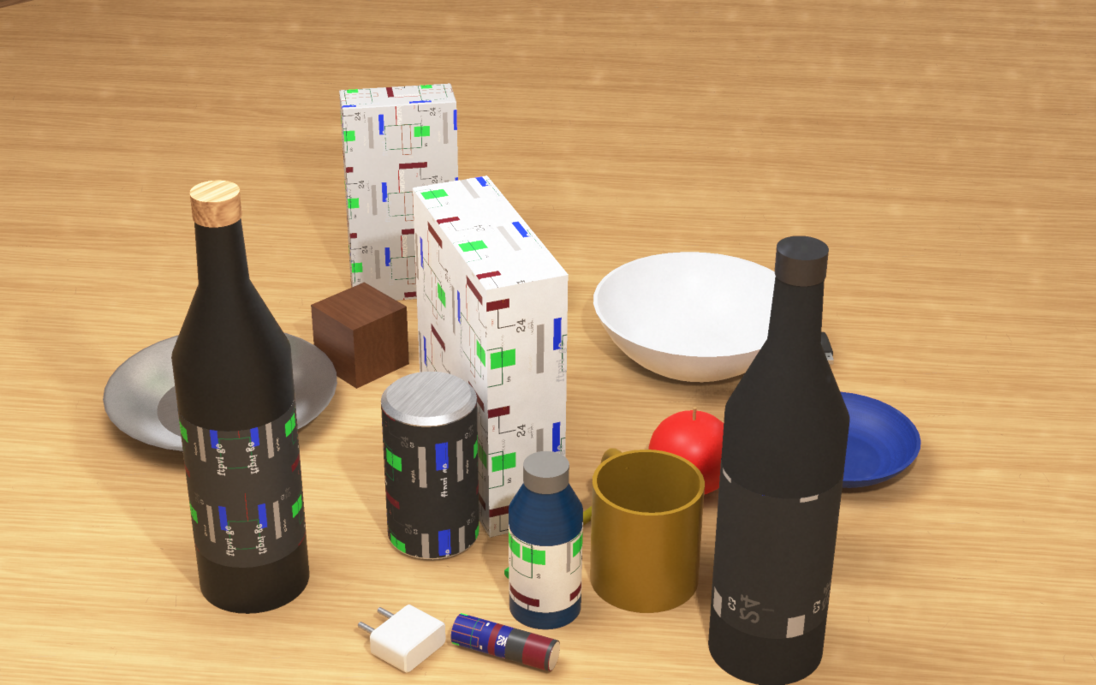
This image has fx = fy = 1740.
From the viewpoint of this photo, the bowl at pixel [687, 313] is 1.511 m away.
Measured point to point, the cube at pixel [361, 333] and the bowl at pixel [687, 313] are 0.293 m apart.
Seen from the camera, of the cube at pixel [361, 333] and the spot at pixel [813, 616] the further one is the cube at pixel [361, 333].
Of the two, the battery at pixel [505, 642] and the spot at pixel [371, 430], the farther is the spot at pixel [371, 430].
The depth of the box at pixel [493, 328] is 1.166 m.
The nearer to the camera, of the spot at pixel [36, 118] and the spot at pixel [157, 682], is the spot at pixel [157, 682].
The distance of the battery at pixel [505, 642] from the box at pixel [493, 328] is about 0.208 m.
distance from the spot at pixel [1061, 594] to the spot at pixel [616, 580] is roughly 0.311 m
